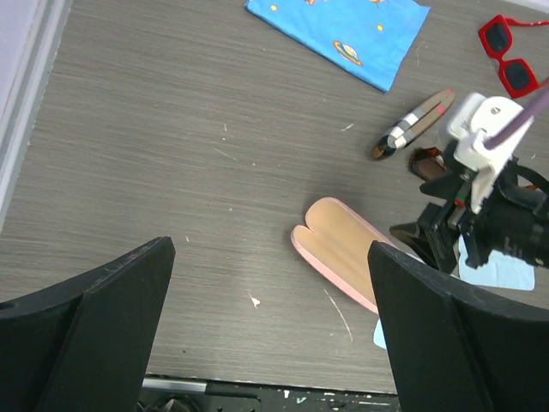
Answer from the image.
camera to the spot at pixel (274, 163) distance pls 485 millimeters.
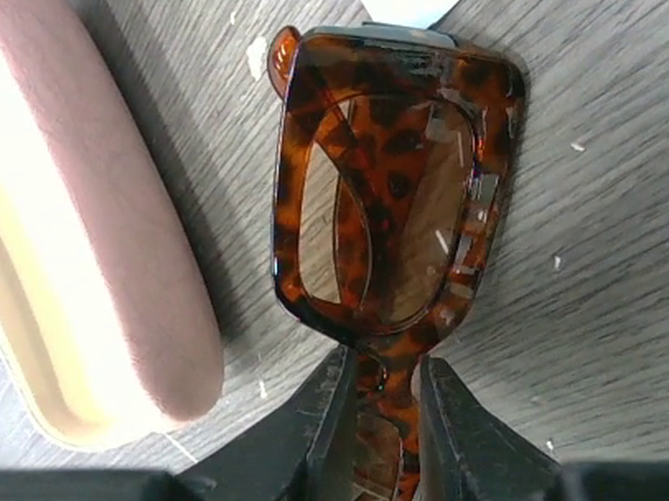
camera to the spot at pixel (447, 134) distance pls 124 millimeters.
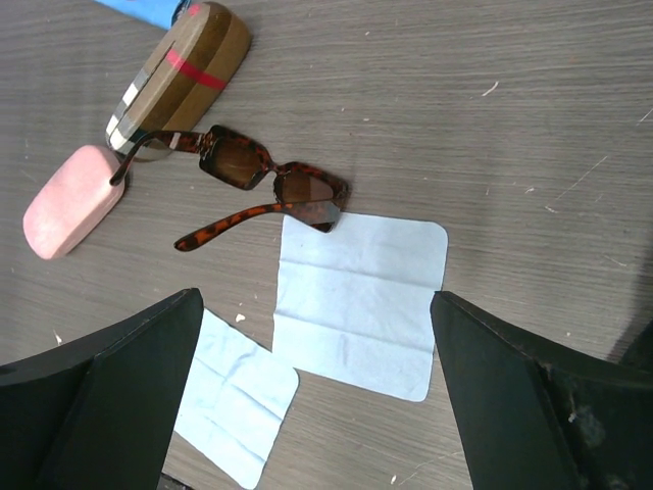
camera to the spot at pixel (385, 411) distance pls 313 millimeters.
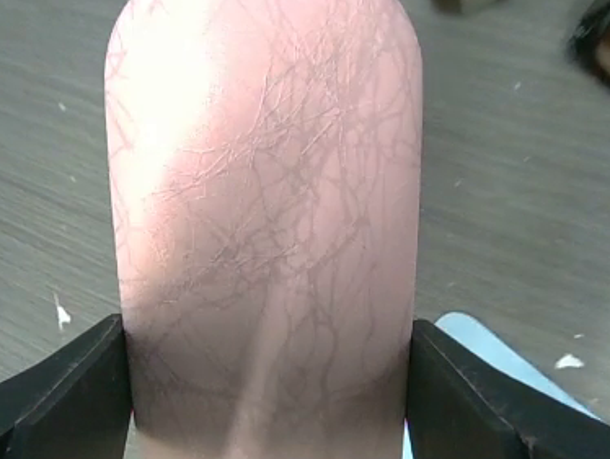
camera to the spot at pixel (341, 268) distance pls 120 millimeters.
